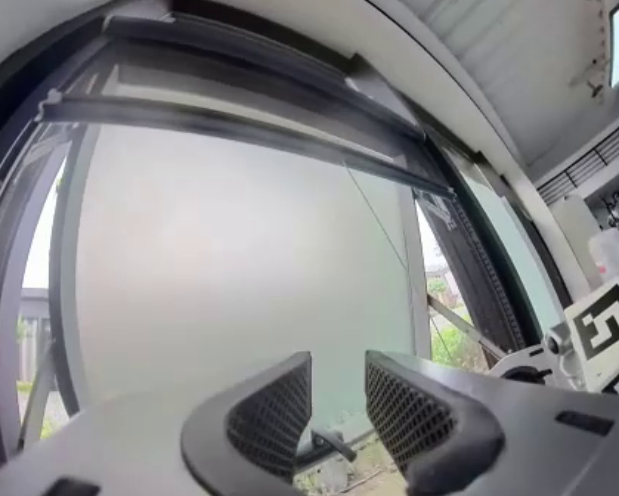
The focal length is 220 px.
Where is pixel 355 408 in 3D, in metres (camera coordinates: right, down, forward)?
(0.101, 0.387, 0.460)

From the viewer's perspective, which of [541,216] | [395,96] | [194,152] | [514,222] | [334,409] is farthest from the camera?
[541,216]

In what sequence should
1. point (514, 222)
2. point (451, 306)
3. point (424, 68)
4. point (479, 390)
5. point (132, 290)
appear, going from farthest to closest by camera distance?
point (514, 222), point (424, 68), point (451, 306), point (132, 290), point (479, 390)

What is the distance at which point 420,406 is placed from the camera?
6.6cm

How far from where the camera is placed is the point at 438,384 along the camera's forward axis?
0.219 ft

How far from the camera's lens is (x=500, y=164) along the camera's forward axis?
6.736 feet

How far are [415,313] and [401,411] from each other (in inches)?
24.25

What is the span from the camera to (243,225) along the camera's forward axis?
16.37 inches

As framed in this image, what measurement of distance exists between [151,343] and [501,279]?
2.369ft

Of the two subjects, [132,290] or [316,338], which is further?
[316,338]

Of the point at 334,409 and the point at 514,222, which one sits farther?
the point at 514,222

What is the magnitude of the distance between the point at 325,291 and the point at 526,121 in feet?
10.638

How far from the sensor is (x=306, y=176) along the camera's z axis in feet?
1.658

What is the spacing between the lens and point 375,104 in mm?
501

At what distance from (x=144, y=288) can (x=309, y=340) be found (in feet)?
1.039

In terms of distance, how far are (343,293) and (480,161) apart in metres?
2.312

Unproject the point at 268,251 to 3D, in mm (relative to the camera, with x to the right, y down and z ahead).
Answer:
(-80, 7, 432)

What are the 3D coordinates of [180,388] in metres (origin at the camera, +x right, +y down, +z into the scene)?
(-0.218, 0.231, 0.314)

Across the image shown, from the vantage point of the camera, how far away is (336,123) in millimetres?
516

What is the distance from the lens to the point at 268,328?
407mm

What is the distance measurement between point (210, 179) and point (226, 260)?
0.507 ft

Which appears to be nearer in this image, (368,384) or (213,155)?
(368,384)

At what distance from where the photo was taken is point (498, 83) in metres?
1.293
